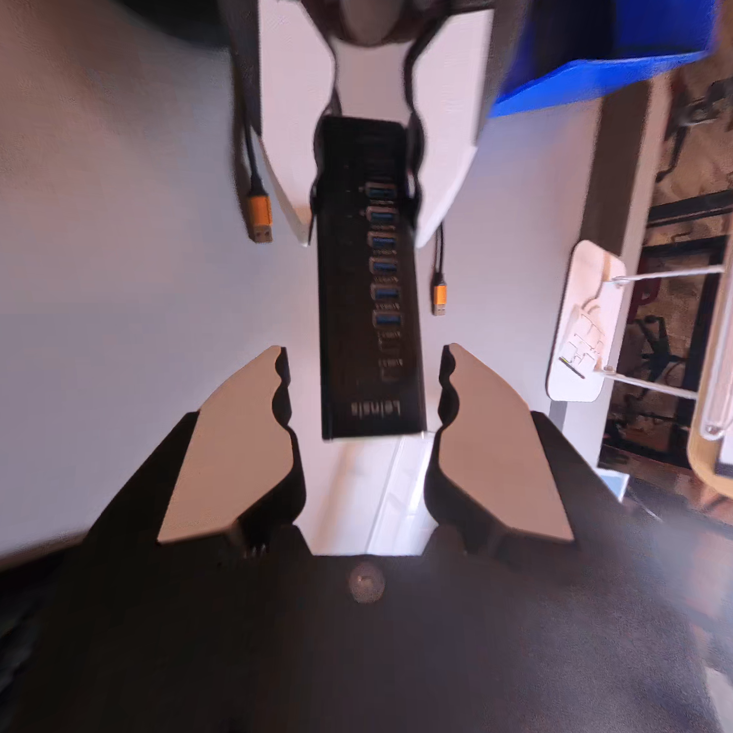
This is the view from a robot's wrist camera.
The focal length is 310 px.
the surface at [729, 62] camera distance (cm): 249.2
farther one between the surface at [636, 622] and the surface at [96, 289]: surface at [96, 289]
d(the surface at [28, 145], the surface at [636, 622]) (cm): 28.3
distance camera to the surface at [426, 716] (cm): 3.8
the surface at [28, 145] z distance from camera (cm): 15.5
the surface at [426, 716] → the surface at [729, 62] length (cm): 457.4
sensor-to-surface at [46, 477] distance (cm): 17.7
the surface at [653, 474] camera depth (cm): 171.3
